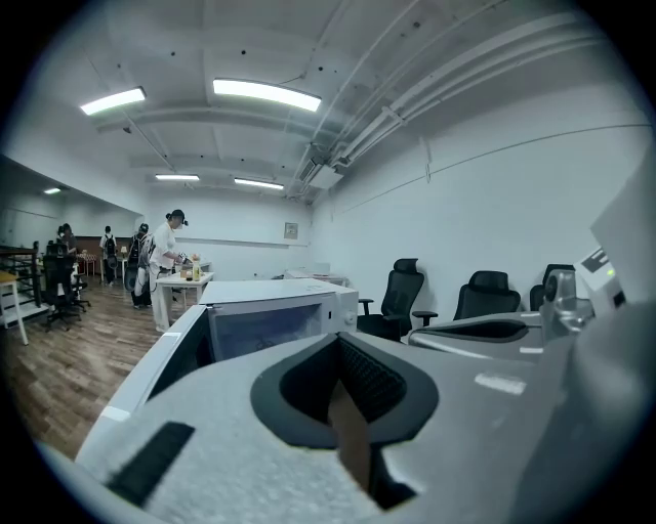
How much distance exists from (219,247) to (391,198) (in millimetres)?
4533

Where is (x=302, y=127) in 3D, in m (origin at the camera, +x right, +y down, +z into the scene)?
(-0.558, -2.447, 2.337)

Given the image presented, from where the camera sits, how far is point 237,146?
2662 mm

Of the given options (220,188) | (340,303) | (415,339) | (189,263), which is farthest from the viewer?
(220,188)

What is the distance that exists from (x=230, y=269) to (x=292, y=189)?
3054 mm

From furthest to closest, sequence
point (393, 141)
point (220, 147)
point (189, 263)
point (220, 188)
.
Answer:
point (220, 188) → point (220, 147) → point (393, 141) → point (189, 263)

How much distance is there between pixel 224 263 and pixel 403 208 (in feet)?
15.276

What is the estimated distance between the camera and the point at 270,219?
4563mm

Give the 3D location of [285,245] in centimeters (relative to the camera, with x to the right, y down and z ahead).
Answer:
(-152.3, -44.2, 483.5)

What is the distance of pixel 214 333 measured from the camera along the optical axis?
26.4 cm

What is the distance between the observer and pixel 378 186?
2.369 meters

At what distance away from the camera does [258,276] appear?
14.611ft

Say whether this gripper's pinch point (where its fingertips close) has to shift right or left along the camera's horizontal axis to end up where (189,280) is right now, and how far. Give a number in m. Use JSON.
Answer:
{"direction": "left", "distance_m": 1.696}

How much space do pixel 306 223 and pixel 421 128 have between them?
4200 millimetres

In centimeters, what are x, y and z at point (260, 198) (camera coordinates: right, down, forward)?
(-225.3, -190.8, 440.6)

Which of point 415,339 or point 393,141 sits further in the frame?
point 393,141

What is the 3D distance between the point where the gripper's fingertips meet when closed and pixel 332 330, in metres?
0.404

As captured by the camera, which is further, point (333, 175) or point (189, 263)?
point (333, 175)

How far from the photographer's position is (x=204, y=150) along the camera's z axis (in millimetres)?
2540

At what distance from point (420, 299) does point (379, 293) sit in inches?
27.35

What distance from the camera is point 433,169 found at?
150.8 cm

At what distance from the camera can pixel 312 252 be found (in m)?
4.884

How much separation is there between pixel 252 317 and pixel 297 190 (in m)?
4.662

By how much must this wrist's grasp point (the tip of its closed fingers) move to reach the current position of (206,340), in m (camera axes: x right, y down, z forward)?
(-0.245, 0.100, 0.112)

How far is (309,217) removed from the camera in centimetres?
518.5

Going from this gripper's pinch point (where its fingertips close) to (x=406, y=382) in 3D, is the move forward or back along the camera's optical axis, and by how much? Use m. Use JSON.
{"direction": "back", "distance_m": 0.059}

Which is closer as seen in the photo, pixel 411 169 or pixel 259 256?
pixel 411 169
